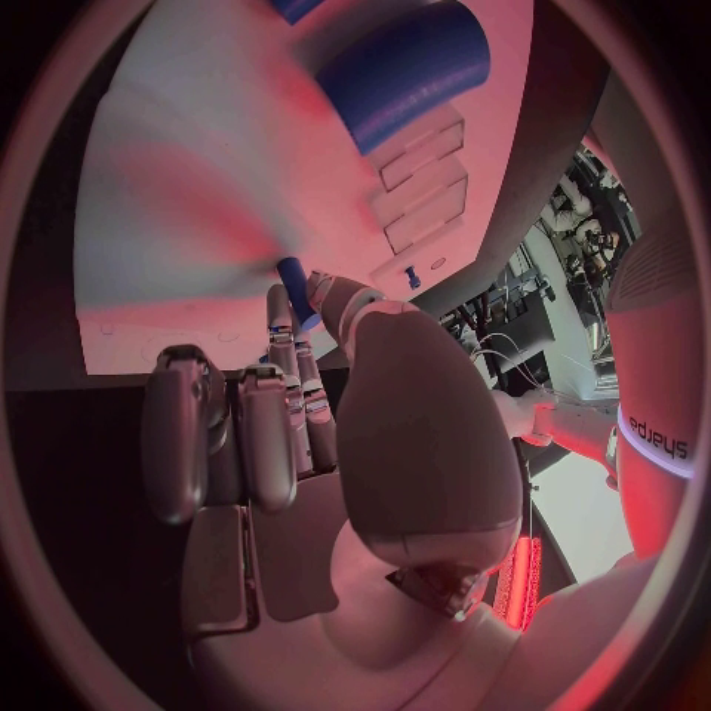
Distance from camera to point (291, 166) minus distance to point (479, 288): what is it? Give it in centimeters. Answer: -44.3cm
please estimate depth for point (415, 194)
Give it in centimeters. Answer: 10.7cm
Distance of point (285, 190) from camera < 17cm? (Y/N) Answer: Y
